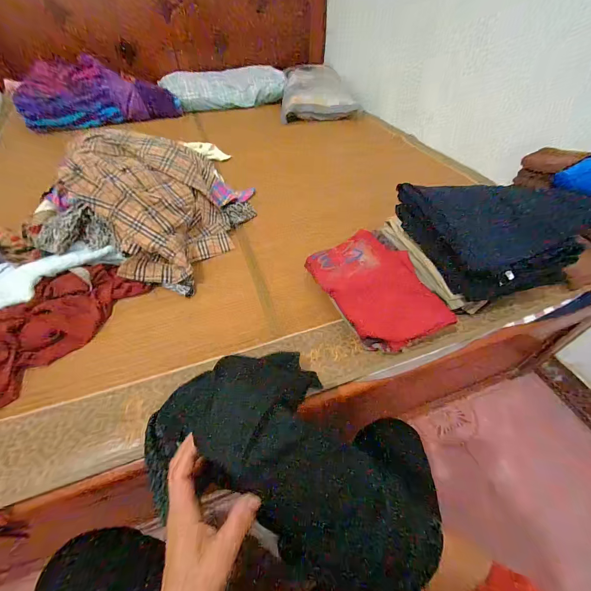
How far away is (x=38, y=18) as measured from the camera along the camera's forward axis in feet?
4.04

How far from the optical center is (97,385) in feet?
1.87

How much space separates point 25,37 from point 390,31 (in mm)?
1618

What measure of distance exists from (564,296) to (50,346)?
1130mm

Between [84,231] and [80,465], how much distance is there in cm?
49.3

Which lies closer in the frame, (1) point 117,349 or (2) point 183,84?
(1) point 117,349

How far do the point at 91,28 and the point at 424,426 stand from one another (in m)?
2.20

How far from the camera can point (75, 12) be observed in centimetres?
129.7

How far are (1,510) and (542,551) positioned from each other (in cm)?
118.3

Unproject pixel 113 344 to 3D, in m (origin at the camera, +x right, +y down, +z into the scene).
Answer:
(-0.377, 0.102, 0.602)

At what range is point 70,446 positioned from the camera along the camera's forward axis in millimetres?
480

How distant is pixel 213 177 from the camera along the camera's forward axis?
2.902 feet

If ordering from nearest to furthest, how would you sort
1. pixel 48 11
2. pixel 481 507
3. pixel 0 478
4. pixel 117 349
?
pixel 0 478 < pixel 117 349 < pixel 481 507 < pixel 48 11

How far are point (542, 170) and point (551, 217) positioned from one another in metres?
0.32

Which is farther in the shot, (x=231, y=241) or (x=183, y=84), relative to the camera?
(x=183, y=84)

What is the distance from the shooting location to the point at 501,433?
2.961 feet

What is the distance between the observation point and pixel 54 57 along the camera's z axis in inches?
51.09

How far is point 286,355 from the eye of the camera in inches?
20.65

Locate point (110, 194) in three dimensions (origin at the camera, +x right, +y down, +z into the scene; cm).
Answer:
(-41.1, -22.5, 64.5)

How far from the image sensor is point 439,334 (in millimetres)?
615

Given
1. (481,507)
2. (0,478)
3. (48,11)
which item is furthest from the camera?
(48,11)

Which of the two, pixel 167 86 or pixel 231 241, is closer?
pixel 231 241

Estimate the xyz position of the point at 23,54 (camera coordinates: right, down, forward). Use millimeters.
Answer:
(-1202, -1064, 1283)
